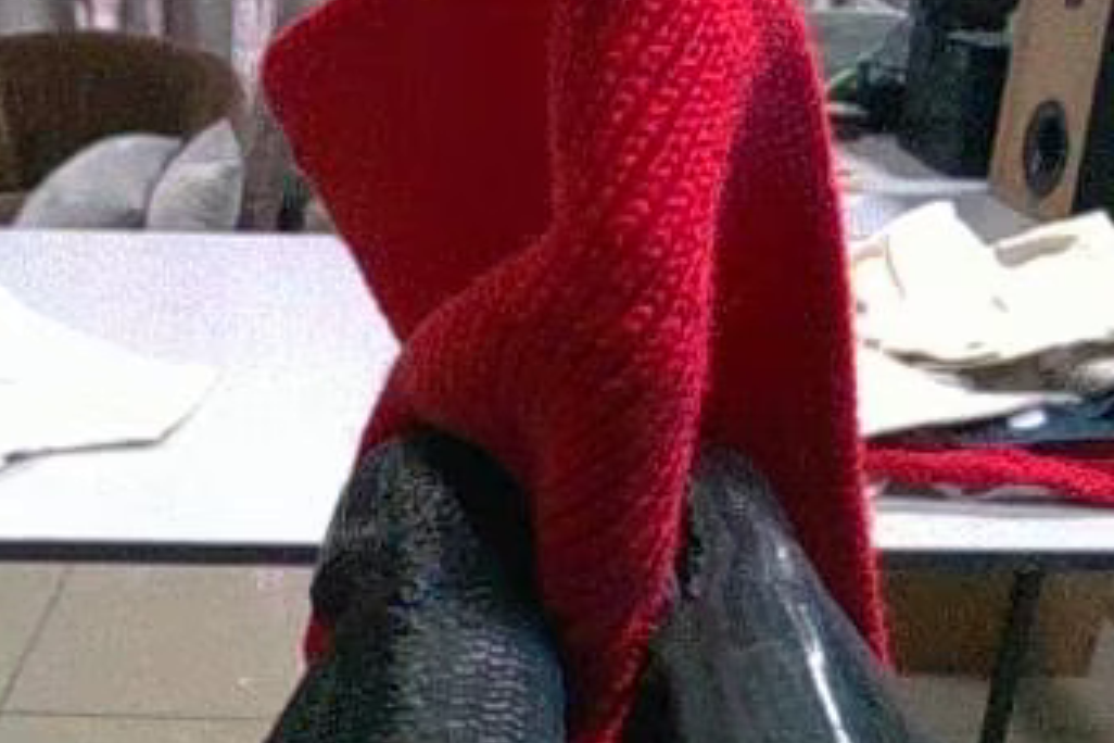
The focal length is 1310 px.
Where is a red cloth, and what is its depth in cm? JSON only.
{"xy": [574, 171], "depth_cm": 6.8}
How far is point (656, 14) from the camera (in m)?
0.07
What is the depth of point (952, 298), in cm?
97.2
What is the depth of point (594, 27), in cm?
6.9
